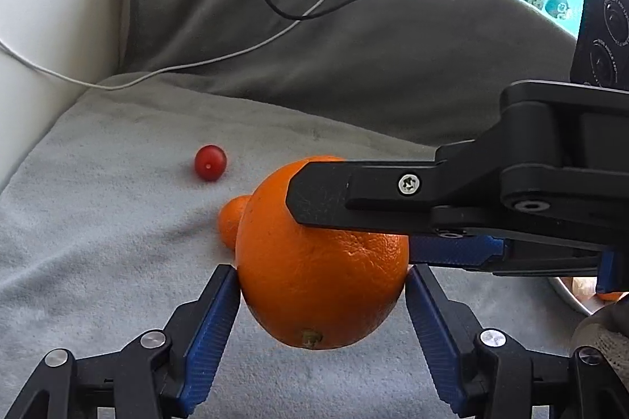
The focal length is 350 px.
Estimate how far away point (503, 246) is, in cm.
12.2
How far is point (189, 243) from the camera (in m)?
0.20
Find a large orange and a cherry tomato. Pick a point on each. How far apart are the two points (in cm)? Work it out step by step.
Large orange: at (319, 288), depth ≈ 9.7 cm
Cherry tomato: at (211, 158), depth ≈ 24.0 cm
Difference in the image plane ≈ 9.1 cm
Depth difference = 24.0 − 9.7 = 14.3 cm
Straight-line distance = √(difference in the image plane² + depth difference²) = √(9.1² + 14.3²) = 16.9 cm
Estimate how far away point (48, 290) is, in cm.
14.1
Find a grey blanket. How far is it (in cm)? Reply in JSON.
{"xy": [98, 237], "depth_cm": 17.9}
